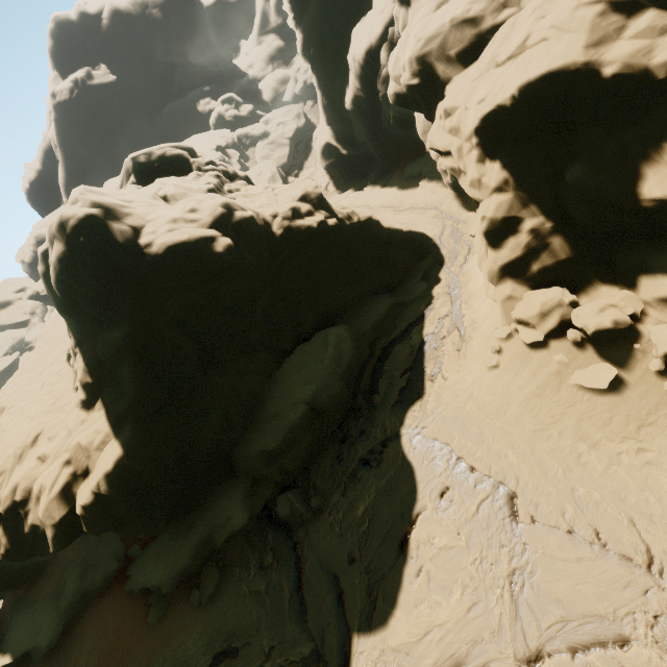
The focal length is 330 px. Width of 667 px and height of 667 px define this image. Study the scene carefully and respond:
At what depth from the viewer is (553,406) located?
30.4 feet

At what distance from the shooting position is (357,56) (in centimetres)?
2497

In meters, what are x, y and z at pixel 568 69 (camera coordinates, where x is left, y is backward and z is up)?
(-6.41, -9.10, 7.21)

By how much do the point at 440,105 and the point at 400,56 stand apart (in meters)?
4.21

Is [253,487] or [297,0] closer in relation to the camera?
[253,487]

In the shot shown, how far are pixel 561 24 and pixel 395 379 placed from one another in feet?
39.5

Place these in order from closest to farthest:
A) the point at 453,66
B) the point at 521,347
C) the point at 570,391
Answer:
the point at 570,391, the point at 521,347, the point at 453,66

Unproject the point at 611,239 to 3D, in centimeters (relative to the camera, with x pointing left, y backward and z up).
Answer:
(-800, -961, 272)

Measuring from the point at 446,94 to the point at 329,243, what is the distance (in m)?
7.26

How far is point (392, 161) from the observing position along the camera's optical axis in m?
34.0

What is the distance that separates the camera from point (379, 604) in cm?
858

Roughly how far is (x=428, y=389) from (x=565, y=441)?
4.54 m

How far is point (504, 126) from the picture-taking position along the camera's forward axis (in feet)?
34.2

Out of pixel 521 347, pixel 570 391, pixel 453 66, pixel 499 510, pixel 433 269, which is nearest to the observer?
pixel 499 510

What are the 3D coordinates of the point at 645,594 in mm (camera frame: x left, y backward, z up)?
(-6029, -6441, -5042)

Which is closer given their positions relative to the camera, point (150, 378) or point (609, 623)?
point (609, 623)

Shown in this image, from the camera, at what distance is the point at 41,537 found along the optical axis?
1113 cm

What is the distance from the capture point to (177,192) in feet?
44.7

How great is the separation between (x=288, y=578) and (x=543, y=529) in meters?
7.42

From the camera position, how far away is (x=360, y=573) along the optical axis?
933 cm

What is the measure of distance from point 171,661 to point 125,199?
15.3 metres

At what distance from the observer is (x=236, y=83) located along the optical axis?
233ft

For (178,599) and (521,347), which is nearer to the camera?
(521,347)
